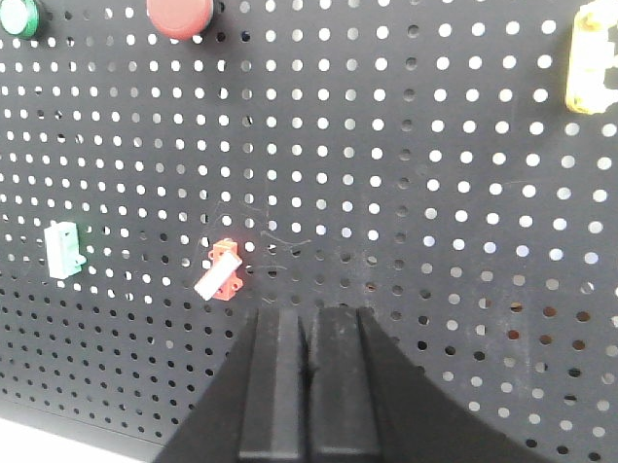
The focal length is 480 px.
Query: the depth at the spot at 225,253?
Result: 31.0 cm.
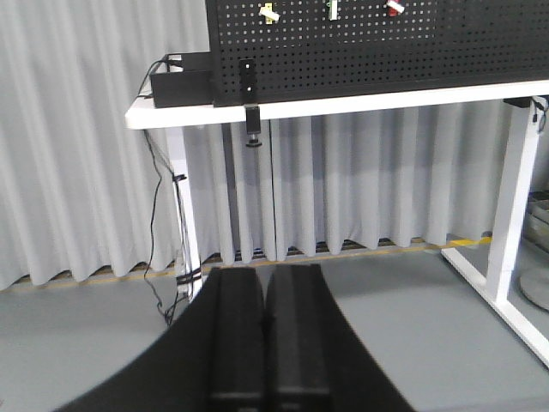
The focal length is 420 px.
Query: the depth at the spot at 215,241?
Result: 179.4 cm.
